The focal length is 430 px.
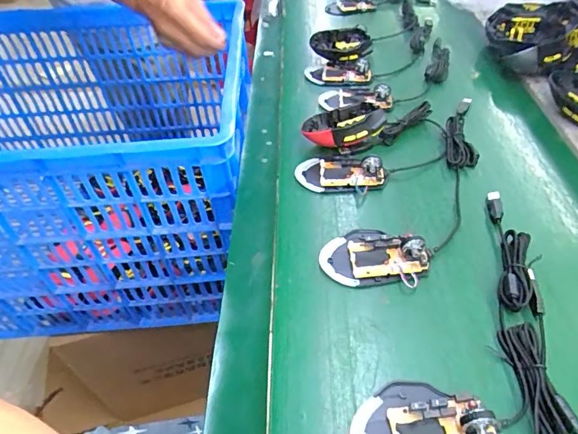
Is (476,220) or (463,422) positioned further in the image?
(476,220)

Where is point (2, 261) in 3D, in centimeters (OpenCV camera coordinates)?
(-42.0, 6.5, 66.0)

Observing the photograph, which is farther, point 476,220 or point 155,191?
point 155,191

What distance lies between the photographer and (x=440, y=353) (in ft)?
1.240

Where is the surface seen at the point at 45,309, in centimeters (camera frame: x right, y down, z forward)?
(-41.3, 15.7, 75.9)

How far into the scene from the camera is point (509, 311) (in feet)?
1.294

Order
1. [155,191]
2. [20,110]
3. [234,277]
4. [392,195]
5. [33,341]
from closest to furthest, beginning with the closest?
[234,277] < [392,195] < [155,191] < [33,341] < [20,110]

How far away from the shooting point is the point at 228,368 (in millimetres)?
378

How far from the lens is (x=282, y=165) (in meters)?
0.569

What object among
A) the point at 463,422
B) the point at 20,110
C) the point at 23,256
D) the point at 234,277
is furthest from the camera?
the point at 20,110

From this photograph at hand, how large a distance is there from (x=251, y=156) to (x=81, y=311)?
0.433 meters

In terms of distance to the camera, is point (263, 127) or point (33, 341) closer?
point (263, 127)

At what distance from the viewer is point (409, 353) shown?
0.380 meters

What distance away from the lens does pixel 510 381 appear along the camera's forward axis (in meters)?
0.355

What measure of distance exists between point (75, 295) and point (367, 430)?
573 millimetres

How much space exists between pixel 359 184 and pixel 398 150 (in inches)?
3.41

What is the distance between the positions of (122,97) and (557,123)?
831 mm

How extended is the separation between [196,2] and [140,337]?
647mm

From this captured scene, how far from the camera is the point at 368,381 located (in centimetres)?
36.5

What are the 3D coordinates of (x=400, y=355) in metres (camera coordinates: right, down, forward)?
(0.100, 0.124, 0.379)

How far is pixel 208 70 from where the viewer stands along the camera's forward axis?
926mm

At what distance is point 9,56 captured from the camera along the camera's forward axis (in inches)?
34.34

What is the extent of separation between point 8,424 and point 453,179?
494mm
